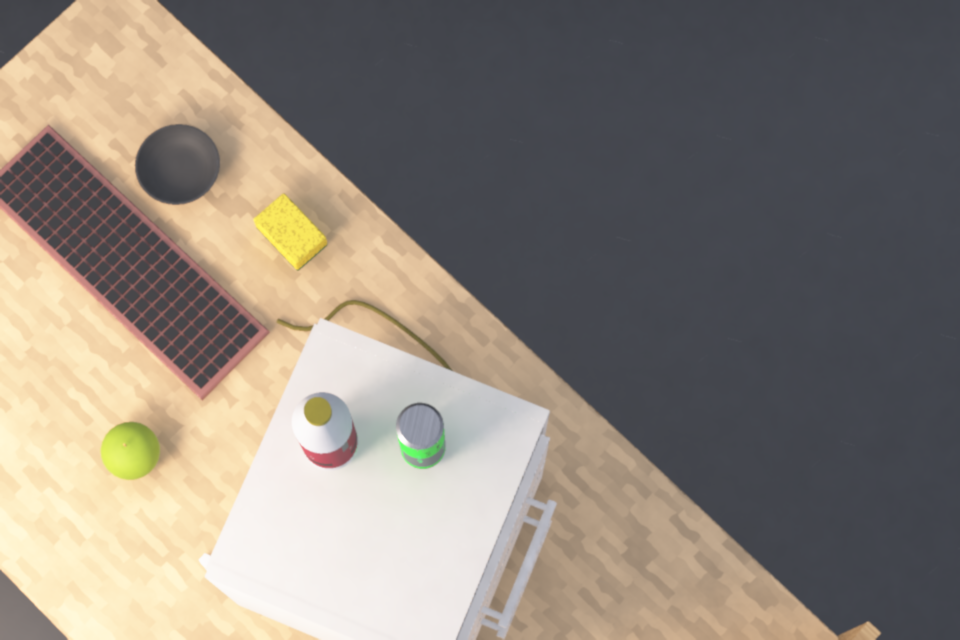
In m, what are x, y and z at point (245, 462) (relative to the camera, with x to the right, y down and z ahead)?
(-0.314, 0.191, 2.540)

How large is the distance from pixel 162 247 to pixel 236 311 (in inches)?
5.43

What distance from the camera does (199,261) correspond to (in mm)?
2609

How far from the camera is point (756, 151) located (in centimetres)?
358.5

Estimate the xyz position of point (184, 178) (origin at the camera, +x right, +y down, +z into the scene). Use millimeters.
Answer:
(-411, -197, 2634)

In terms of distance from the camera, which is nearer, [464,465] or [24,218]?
[464,465]

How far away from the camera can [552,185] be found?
3.567 meters

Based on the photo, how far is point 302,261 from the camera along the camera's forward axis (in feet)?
8.476

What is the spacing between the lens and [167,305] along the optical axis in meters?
2.576

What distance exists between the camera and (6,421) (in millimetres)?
2553

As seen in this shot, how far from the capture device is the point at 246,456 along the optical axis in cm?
254.2

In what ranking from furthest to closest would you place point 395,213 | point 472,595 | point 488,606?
point 395,213
point 488,606
point 472,595

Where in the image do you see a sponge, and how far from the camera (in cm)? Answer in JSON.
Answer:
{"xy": [290, 231], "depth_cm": 257.9}

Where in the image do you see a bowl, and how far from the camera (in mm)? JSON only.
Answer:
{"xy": [177, 164], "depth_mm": 2639}

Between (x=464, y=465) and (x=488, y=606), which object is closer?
(x=464, y=465)

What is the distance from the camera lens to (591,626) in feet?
8.160

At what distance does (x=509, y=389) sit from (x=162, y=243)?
516 millimetres

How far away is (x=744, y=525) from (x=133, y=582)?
1303 mm

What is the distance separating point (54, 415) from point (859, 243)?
164.0cm
